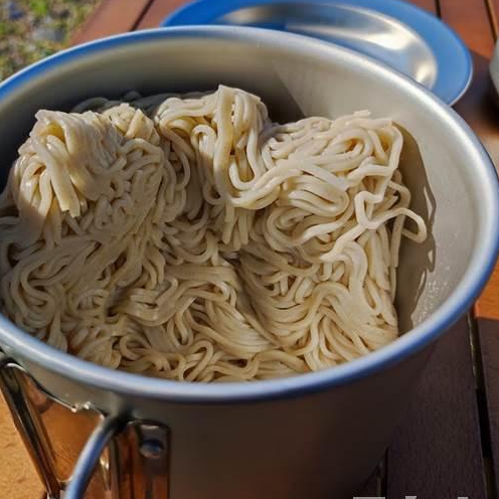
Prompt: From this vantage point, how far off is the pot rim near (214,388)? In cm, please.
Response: Approximately 20.0 centimetres.

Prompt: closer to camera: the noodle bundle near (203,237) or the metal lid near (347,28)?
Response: The noodle bundle.

